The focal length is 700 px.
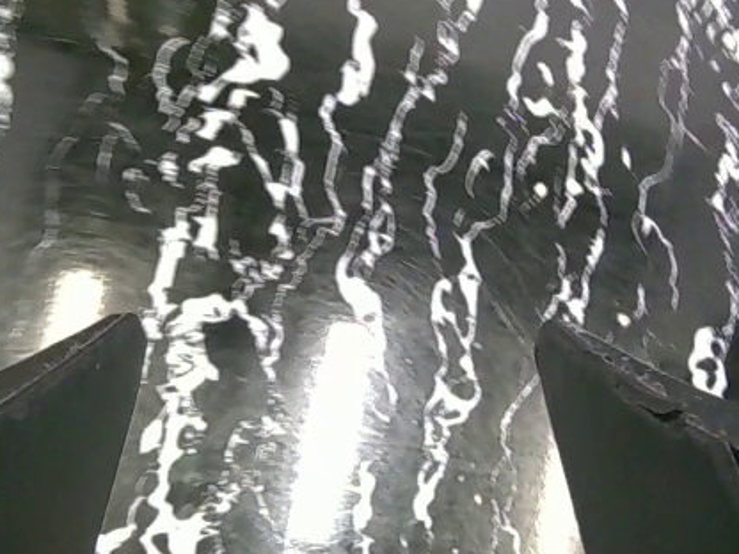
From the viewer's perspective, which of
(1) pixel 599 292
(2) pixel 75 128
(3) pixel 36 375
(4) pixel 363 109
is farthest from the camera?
(1) pixel 599 292

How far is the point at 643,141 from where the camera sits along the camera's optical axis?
16.23 inches

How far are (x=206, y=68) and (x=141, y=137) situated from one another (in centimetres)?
5.0

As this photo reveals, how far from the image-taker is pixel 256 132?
358 mm

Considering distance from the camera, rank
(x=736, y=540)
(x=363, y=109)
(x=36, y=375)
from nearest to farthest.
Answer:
(x=736, y=540)
(x=36, y=375)
(x=363, y=109)

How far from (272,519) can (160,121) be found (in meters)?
0.211

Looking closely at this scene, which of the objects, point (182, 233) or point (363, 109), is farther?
point (363, 109)

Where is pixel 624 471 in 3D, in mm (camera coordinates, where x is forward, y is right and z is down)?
(109, 39, 30)

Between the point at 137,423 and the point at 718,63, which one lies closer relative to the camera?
the point at 137,423

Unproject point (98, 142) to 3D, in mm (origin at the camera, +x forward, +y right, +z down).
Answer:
(340, -136, -67)

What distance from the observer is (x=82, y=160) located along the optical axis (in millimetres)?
338

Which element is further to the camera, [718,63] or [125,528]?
[718,63]

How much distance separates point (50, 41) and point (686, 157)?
0.363m

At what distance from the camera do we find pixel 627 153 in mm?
409

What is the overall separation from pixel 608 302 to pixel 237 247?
21.4 centimetres

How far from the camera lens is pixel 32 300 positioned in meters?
0.331

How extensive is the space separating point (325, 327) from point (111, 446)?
23.4 cm

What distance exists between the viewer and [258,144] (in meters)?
0.359

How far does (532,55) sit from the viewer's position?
0.396 meters

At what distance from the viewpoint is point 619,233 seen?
0.407 metres

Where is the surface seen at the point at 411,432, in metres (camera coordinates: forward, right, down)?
(0.375, 0.022, 0.083)

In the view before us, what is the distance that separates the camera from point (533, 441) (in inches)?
15.39

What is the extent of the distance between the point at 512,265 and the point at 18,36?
0.931 ft
